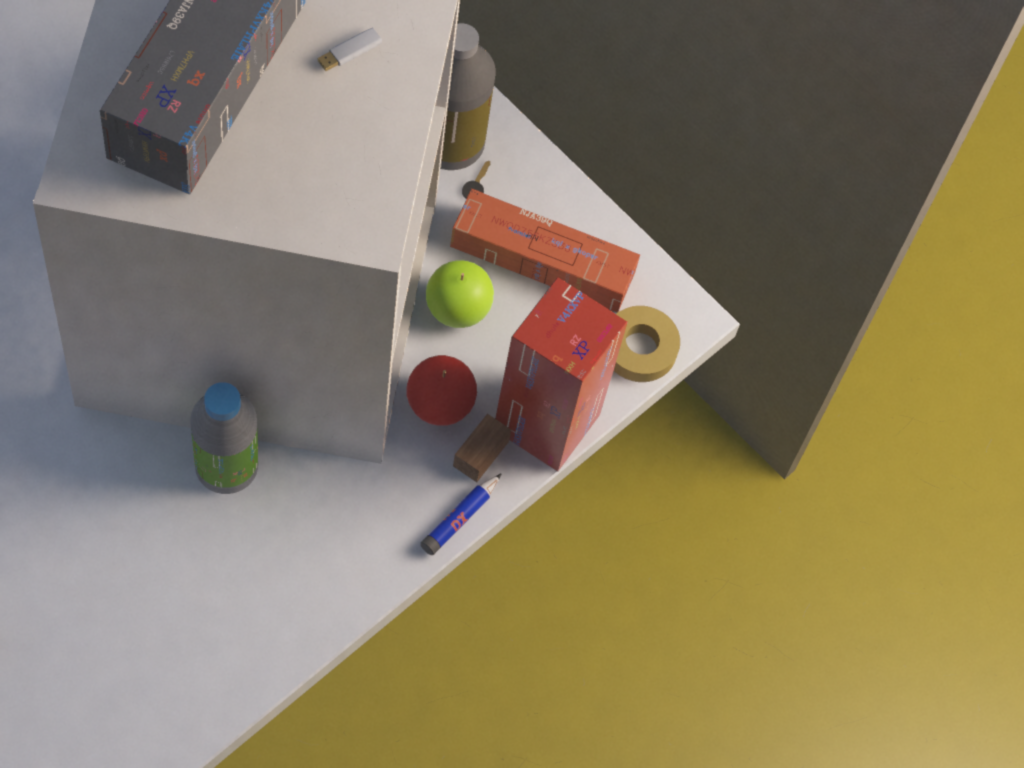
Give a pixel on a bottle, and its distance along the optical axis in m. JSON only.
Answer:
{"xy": [224, 439], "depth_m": 1.903}

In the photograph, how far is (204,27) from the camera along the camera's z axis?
1693mm

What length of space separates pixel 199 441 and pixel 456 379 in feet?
0.791

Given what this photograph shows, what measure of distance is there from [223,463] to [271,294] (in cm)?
23.0

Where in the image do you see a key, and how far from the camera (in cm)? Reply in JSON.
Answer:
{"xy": [477, 181], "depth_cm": 215.6}

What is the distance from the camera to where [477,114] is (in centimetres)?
208.3

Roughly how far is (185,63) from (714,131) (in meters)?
0.953

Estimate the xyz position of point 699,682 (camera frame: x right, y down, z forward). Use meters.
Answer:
(0.233, 0.371, 2.783)

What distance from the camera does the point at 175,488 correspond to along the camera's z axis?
1995mm

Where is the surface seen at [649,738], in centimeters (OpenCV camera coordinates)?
(16.9, 43.5, 274.7)

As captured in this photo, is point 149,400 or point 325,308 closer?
point 325,308

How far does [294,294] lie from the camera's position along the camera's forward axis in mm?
1756

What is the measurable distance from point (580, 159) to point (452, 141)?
0.702 m

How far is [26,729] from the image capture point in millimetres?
1889

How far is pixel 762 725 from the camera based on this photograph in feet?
9.077

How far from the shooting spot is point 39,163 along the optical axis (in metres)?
2.125

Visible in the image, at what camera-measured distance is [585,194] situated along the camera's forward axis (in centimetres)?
216.4

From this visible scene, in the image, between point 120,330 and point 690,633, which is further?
point 690,633

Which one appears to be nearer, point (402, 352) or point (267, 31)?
point (267, 31)
